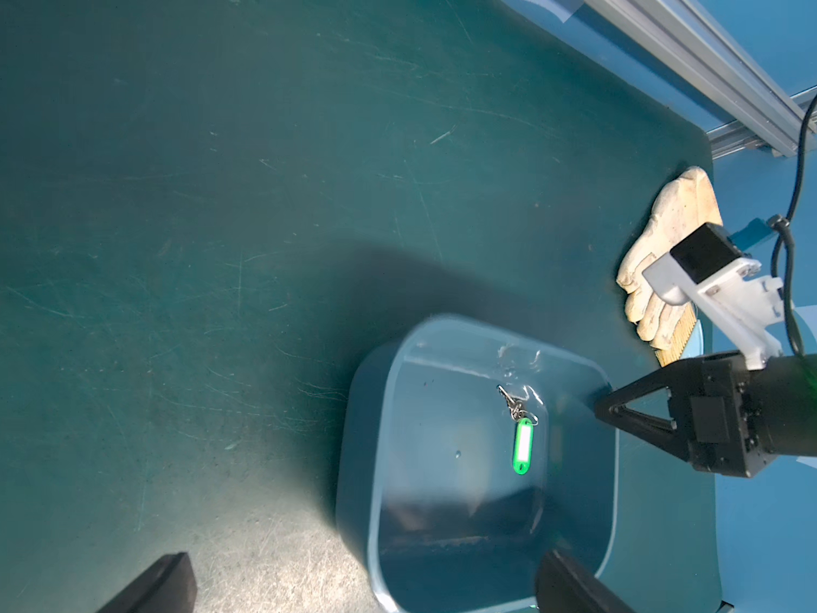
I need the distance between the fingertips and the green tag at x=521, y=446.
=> 0.282 metres
